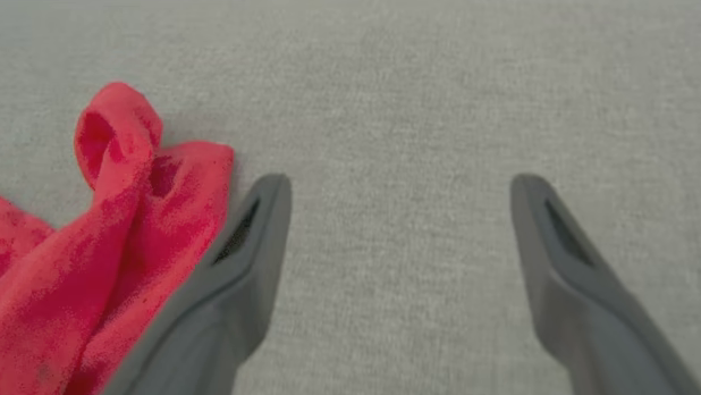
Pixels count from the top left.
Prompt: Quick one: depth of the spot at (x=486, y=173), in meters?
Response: About 0.219 meters from the camera.

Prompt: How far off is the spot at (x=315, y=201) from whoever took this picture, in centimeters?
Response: 22.5 centimeters or so.

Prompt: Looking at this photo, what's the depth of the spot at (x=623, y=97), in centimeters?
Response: Somewhere near 23.4 centimeters.

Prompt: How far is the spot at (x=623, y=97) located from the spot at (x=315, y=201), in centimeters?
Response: Straight line: 14.2 centimeters.

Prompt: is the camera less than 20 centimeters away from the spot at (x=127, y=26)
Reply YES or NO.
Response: NO.

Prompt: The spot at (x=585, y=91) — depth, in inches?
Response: Somewhere near 9.5 inches.

